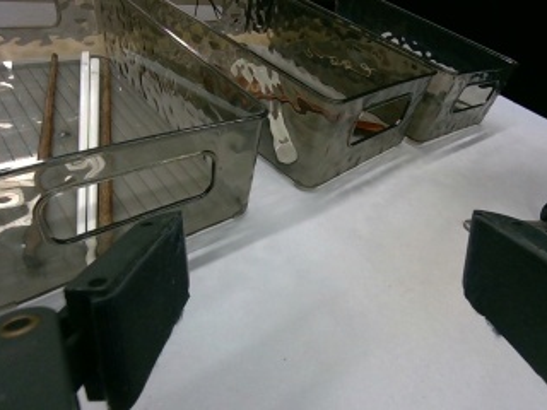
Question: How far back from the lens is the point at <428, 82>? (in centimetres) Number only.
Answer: 31.9

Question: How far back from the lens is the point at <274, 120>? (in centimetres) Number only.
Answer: 27.6

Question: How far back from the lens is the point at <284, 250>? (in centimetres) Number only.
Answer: 23.8

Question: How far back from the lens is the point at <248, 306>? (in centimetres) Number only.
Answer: 20.3

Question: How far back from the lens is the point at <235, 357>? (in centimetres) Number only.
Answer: 18.1

